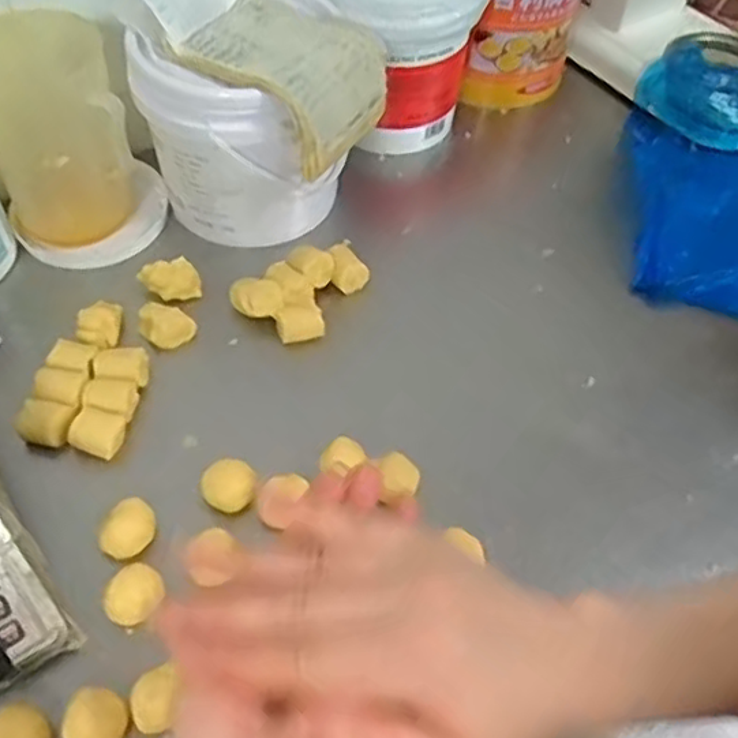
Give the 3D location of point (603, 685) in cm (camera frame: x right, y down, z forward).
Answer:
(9.1, 12.2, 31.3)

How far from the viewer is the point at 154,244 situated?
81.9cm

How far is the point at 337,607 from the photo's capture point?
29.7cm

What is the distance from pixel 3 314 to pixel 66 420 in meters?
0.226

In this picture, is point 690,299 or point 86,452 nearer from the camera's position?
point 86,452

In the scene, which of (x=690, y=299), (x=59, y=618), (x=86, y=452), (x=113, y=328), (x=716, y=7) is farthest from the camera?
(x=716, y=7)

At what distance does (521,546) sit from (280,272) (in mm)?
347

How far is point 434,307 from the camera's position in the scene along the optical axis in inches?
31.50

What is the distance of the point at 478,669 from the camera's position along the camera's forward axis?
11.62 inches

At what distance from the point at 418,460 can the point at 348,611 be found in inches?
16.09

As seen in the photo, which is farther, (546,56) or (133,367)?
(546,56)

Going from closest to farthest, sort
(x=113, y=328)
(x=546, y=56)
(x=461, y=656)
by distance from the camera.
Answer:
(x=461, y=656), (x=113, y=328), (x=546, y=56)

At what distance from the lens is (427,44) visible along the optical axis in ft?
2.635

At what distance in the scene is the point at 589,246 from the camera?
85.2cm

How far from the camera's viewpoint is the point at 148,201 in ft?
2.821

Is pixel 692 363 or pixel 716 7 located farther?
pixel 716 7

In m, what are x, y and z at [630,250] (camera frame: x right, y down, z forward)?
(0.283, -0.128, 0.856)

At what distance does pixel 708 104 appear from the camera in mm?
955

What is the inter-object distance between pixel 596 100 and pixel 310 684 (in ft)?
3.028

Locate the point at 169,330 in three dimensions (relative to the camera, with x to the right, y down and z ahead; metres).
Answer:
(-0.189, -0.036, 0.746)

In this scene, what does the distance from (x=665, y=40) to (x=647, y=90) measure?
0.111 meters

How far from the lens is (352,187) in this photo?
0.945m

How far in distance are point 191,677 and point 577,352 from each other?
22.82 inches
